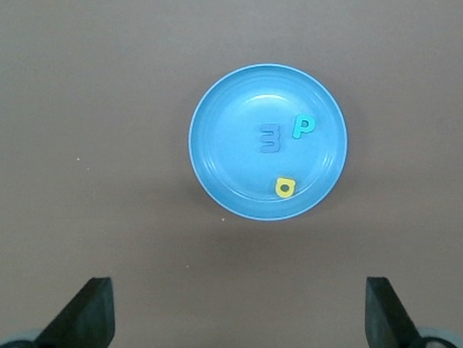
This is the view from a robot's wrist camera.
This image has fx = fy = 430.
the blue plate @ (268, 137) up/down from approach axis (gripper frame) (centimeters) ... up by 1.3
the blue plate @ (268, 137) along-axis distance ahead of gripper (centimeters) ... 38.8
the blue plate @ (268, 137) sideways correction (centimeters) ... right by 1.0
